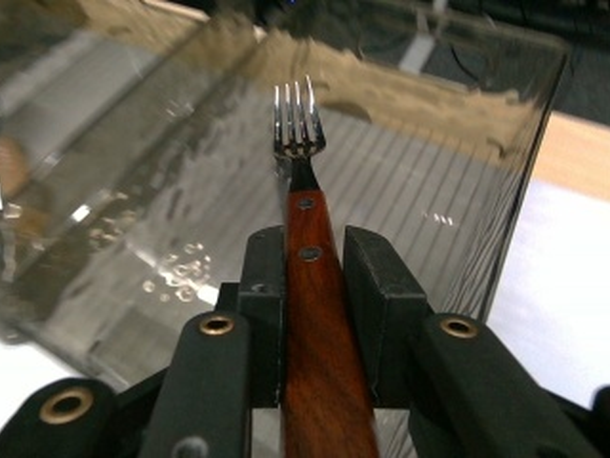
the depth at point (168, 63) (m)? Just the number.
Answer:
0.223
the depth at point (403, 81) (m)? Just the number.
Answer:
0.289
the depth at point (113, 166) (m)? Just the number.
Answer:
0.215
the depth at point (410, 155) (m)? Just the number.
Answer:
0.285
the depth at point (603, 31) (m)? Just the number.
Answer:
1.520
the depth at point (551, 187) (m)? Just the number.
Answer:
0.273
